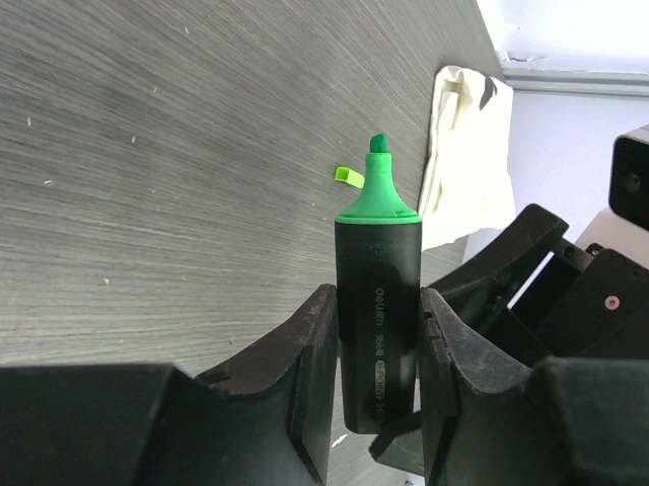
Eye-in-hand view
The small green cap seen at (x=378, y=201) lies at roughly 13.3 centimeters from the camera.
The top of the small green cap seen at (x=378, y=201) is 15.3 centimeters above the work surface.
